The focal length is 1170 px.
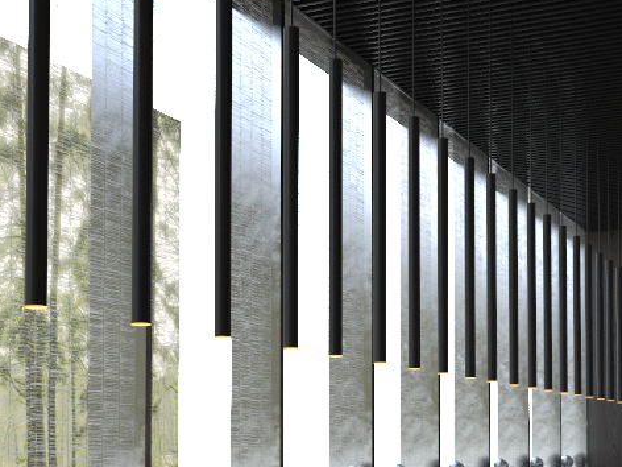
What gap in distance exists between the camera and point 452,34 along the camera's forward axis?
809 centimetres

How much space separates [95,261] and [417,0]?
2.87m

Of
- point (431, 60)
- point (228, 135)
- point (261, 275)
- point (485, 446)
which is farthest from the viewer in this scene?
point (485, 446)

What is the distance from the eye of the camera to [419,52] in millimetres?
8498

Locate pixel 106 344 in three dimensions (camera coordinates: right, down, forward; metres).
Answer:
(-1.03, 0.55, 5.79)

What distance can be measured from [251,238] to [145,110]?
11.9 feet

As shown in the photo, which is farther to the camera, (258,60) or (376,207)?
(258,60)

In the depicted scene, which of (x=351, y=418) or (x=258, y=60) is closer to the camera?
(x=258, y=60)

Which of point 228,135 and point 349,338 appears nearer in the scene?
point 228,135

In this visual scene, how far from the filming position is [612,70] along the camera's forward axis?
8.87m

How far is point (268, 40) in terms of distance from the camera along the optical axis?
742cm

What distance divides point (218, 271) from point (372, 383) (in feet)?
14.8

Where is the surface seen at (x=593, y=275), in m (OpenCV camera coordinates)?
(3.67, 0.55, 15.37)

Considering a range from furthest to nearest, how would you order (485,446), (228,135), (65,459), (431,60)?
(65,459), (485,446), (431,60), (228,135)

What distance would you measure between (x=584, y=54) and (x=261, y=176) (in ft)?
9.11

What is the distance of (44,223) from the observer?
3.13 meters

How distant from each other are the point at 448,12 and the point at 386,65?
109 centimetres

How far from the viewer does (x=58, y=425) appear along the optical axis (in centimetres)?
2586

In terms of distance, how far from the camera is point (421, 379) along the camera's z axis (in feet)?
31.2

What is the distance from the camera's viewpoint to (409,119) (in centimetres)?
599

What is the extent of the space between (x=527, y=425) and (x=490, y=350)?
5.61 metres

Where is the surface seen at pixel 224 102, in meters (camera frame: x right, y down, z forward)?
(-0.30, -0.45, 4.14)

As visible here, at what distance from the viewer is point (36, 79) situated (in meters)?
3.18
